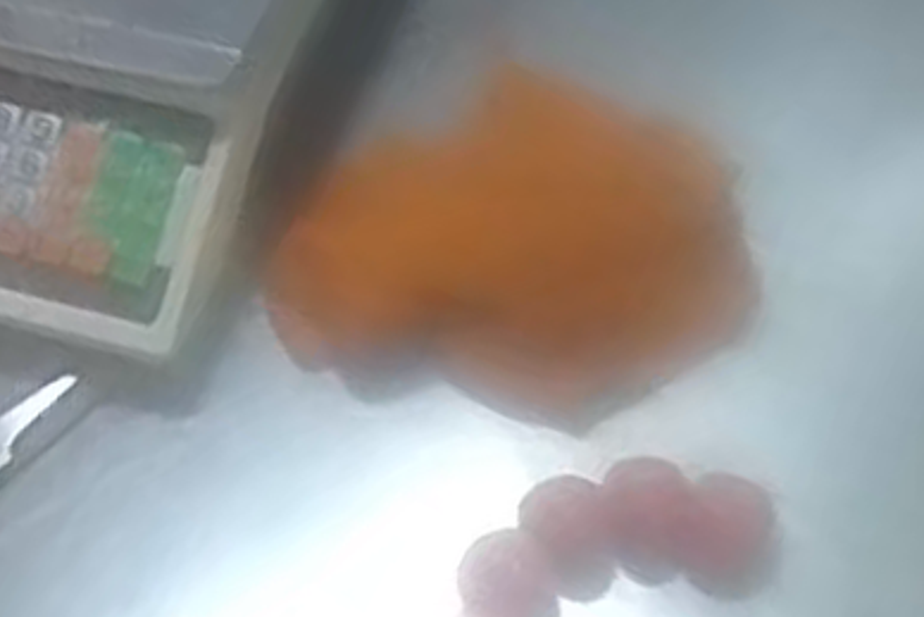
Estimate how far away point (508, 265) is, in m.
0.62
